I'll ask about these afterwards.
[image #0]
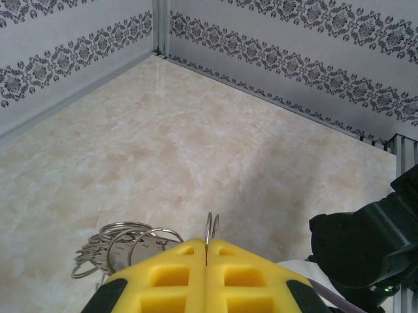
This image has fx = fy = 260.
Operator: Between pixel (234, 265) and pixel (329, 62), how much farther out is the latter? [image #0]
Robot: roughly 56.3cm
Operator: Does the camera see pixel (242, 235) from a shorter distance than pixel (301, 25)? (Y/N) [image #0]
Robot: Y
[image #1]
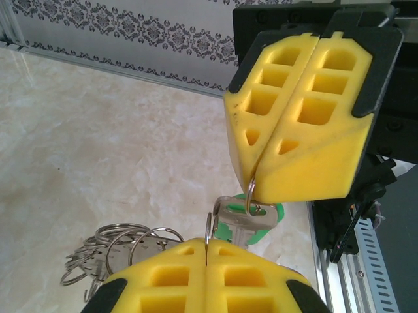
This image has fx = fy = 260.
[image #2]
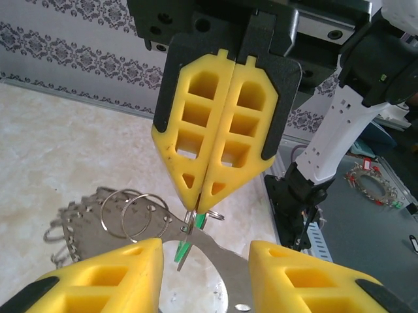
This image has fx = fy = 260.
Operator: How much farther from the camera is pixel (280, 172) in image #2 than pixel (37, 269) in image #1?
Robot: 37.4cm
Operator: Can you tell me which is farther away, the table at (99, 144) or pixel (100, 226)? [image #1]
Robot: the table at (99, 144)
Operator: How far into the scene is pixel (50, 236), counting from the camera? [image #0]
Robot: roughly 37.9cm
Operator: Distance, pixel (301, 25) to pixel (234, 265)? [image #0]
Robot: roughly 68.5cm
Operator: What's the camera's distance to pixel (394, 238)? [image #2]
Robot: roughly 67.0cm
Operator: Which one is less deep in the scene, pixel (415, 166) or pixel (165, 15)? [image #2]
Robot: pixel (165, 15)
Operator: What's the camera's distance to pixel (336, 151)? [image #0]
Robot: roughly 58.7cm
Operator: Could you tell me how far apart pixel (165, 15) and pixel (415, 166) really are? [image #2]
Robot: roughly 391.2cm
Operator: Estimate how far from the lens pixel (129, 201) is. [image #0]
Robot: roughly 43.5cm
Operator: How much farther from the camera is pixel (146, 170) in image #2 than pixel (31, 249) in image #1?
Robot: 21.3cm
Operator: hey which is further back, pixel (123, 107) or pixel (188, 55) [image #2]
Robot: pixel (123, 107)
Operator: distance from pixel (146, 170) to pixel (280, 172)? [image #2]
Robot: roughly 36.6cm
